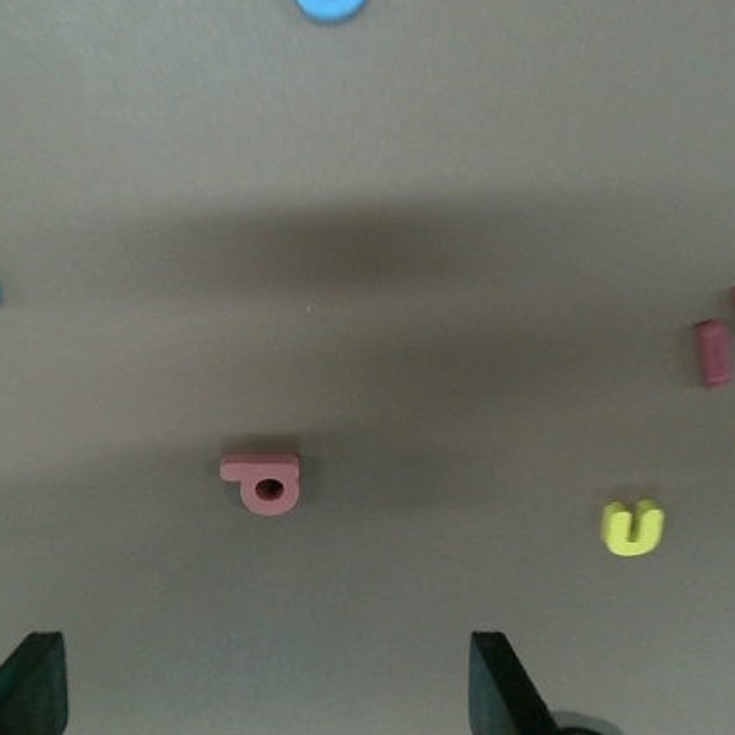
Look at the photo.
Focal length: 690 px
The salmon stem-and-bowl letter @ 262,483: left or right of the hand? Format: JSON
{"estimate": "left"}
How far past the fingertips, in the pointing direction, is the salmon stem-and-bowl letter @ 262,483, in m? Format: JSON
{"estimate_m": 0.124}
